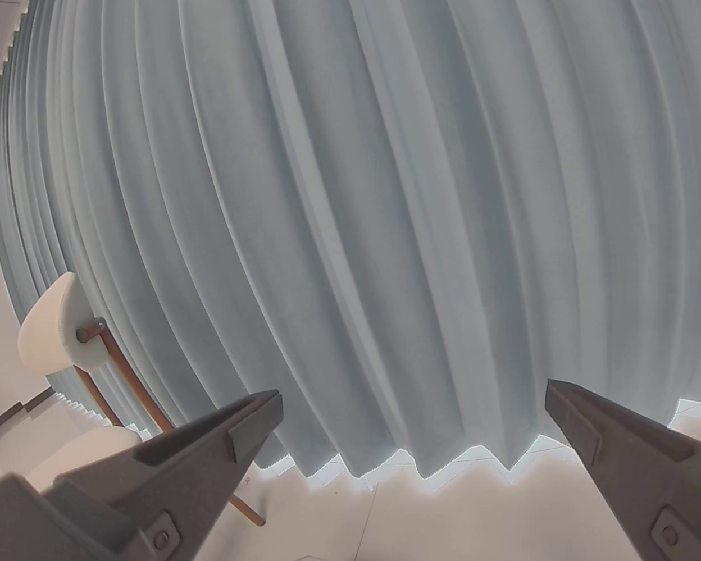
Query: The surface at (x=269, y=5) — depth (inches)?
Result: Somewhere near 15.3 in.
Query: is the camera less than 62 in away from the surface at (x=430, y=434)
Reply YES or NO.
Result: YES.
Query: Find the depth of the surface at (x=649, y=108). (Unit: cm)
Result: 26.4 cm.
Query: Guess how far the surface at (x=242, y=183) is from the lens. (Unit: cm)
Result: 56.5 cm from the camera.
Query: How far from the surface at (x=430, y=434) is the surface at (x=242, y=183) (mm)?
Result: 704 mm or so.
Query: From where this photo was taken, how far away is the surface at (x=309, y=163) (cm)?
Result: 48.2 cm or so.
